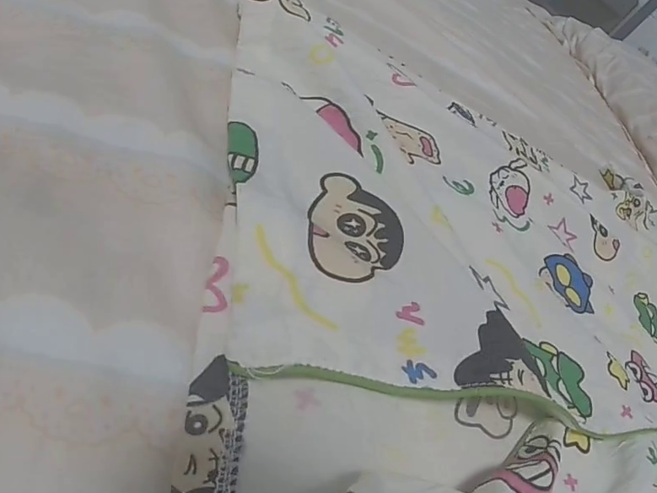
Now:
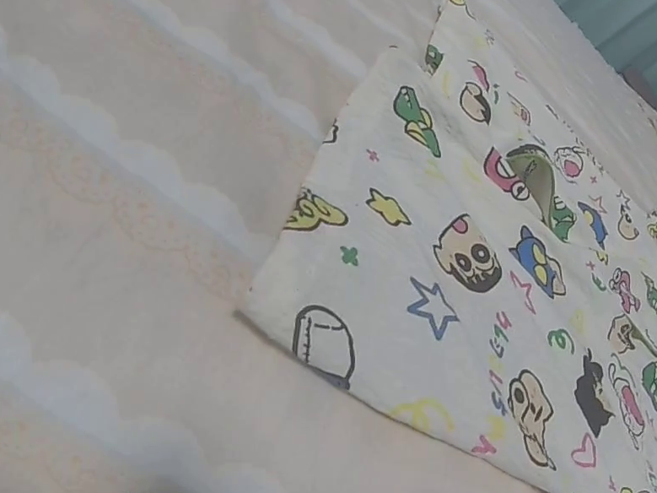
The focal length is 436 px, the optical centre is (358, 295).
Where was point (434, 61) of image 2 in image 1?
[241, 155]
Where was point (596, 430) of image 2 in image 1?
out of view
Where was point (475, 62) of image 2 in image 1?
[321, 100]
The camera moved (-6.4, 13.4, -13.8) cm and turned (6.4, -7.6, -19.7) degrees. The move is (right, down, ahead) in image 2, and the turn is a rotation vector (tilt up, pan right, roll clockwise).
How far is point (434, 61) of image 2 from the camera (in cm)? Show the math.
Match in image 1: (241, 155)
Lens distortion: too large to triangulate
Depth ≈ 30.5 cm
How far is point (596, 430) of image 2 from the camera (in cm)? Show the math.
Match in image 1: out of view, so can't triangulate
Depth ≈ 23.8 cm
